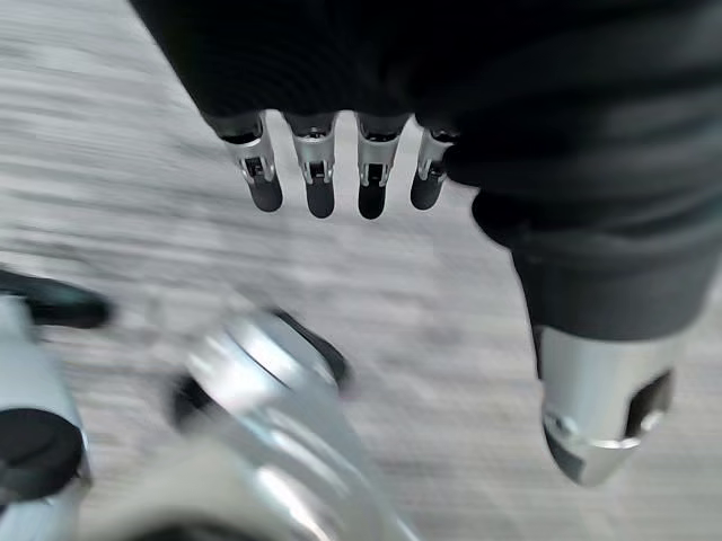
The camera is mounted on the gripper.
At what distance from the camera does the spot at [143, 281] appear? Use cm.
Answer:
55.7 cm
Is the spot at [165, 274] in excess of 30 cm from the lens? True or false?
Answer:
true
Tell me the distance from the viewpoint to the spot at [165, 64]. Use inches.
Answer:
20.9 in
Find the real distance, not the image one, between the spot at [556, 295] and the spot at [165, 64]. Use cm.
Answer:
66.8 cm
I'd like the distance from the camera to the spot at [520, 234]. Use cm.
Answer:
6.0 cm
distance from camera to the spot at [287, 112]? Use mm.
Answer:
69 mm
